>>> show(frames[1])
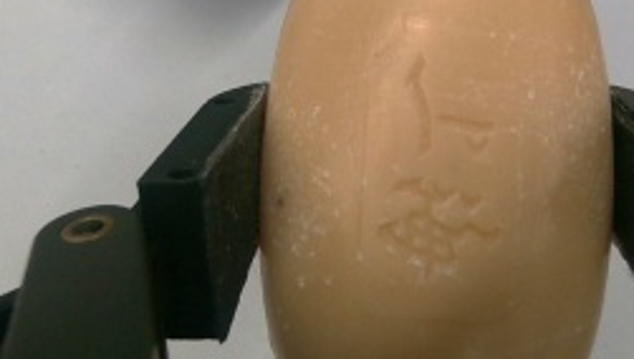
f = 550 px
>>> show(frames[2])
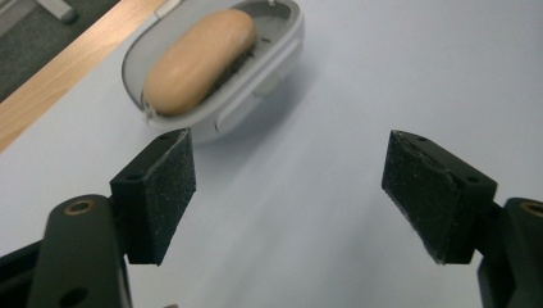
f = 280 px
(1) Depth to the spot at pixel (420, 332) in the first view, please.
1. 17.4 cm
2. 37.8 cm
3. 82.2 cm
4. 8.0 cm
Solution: 4. 8.0 cm
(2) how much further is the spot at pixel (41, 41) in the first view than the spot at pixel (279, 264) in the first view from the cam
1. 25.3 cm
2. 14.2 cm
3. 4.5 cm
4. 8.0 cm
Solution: 2. 14.2 cm
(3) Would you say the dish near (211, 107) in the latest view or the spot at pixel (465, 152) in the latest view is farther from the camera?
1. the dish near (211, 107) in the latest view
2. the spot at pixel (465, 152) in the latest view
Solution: 2. the spot at pixel (465, 152) in the latest view
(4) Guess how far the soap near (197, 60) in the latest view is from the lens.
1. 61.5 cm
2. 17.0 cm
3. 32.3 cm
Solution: 2. 17.0 cm
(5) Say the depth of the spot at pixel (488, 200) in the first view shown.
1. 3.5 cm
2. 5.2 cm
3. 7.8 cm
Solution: 3. 7.8 cm
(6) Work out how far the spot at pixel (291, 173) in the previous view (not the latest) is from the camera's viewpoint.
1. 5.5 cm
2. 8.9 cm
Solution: 2. 8.9 cm
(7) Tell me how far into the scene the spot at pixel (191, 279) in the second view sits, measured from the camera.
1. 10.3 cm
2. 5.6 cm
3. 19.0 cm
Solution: 3. 19.0 cm
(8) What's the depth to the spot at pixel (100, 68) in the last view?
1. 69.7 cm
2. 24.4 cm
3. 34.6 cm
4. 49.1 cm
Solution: 2. 24.4 cm
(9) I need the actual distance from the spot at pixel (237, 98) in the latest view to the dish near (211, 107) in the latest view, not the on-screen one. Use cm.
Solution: 1.7 cm
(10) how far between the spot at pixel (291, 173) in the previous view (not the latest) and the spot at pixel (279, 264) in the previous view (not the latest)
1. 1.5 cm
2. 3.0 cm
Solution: 1. 1.5 cm
